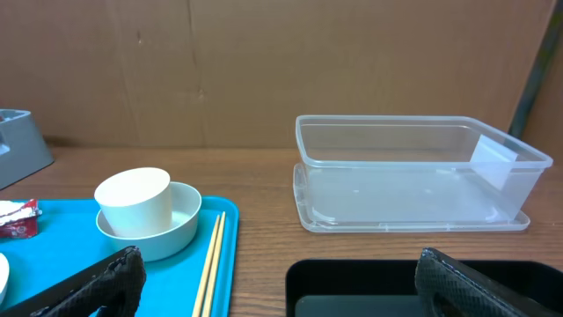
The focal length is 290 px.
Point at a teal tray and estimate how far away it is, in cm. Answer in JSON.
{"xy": [49, 256], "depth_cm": 33.9}
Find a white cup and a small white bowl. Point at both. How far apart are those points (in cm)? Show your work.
White cup: pixel (132, 195), depth ≈ 31.3 cm
Small white bowl: pixel (159, 246), depth ≈ 32.0 cm
Difference across the image ≈ 6.4 cm
Depth difference = 32.0 - 31.3 = 0.7 cm
Straight-line distance = sqrt(difference across the image^2 + depth difference^2) = sqrt(6.4^2 + 0.7^2) = 6.4 cm
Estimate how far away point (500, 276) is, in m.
0.28
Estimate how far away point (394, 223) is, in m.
0.39
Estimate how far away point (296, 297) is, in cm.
28.3
